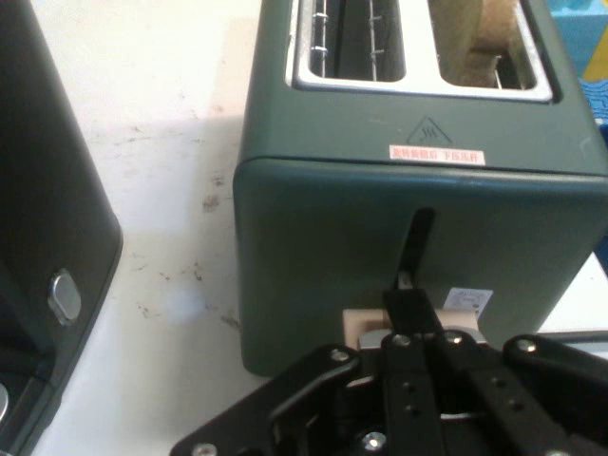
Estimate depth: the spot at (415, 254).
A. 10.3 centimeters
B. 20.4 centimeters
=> B. 20.4 centimeters
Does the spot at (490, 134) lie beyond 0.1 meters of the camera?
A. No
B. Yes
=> B. Yes
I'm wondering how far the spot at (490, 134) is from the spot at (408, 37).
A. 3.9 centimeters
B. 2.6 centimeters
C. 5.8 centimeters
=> C. 5.8 centimeters
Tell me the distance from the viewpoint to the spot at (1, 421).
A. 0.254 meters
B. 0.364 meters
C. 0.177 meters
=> A. 0.254 meters
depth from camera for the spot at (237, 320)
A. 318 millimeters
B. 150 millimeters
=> A. 318 millimeters
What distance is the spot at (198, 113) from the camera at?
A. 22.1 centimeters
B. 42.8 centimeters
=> B. 42.8 centimeters
